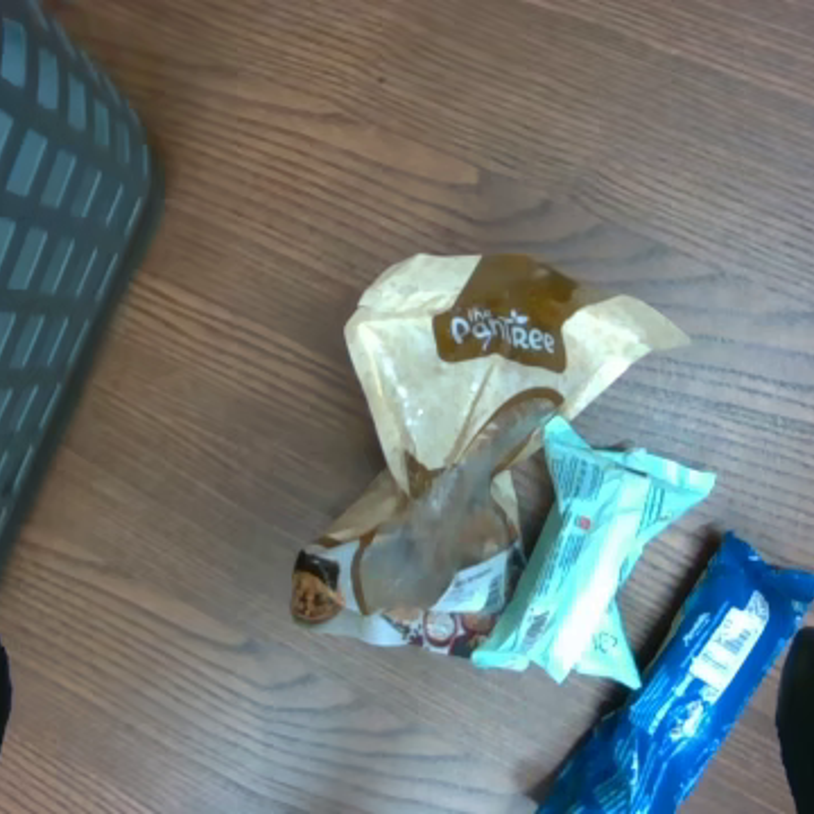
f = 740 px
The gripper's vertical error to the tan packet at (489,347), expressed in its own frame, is 4.1 centimetres down.
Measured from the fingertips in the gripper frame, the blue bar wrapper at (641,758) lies 11.9 centimetres to the right, 22.2 centimetres down and 16.3 centimetres forward.
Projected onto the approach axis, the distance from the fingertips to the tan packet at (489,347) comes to 22.2 centimetres.
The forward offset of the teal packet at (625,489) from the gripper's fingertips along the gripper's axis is 21.4 centimetres.
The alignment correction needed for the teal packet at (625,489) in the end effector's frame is 10.9 centimetres to the right and 10.7 centimetres down.
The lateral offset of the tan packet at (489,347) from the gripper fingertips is 4.4 centimetres to the right.
